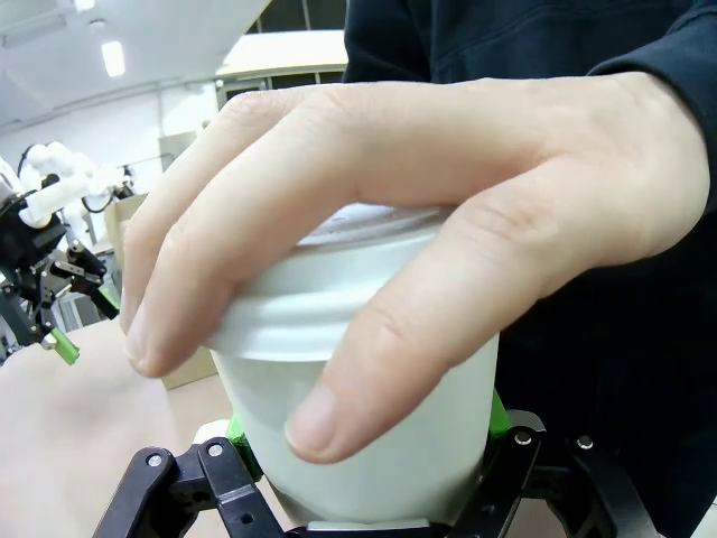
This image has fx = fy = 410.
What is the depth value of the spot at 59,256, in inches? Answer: 14 in
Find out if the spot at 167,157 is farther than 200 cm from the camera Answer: yes
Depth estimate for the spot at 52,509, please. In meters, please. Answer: 0.25 m
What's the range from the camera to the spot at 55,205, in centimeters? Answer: 31 cm
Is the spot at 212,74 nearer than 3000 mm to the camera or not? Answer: no
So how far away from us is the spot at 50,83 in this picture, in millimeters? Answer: 3316 mm
